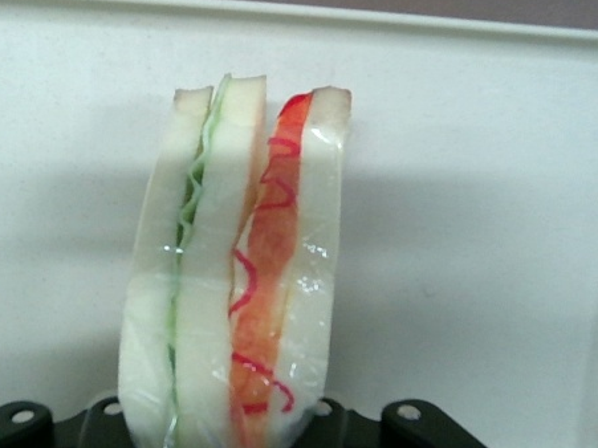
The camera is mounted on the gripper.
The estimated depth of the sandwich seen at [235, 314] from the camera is 4.3 inches.
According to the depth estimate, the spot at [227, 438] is 4.0 inches from the camera.
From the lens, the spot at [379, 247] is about 8.1 inches away.
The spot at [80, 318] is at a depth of 7.4 inches.
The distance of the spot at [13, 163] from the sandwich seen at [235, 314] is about 4.4 inches.
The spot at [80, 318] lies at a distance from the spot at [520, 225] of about 7.0 inches.
